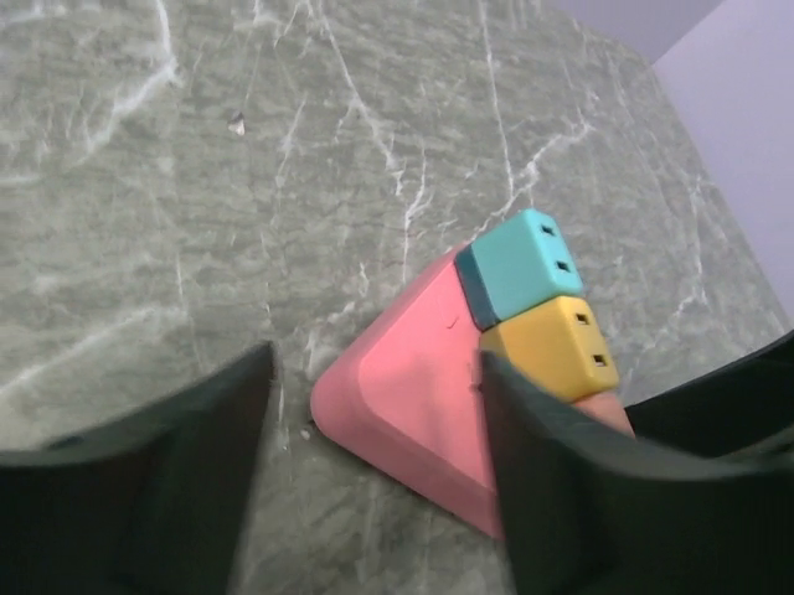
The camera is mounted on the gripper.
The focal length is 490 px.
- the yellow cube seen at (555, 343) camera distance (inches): 7.5
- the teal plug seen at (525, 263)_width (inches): 1.5
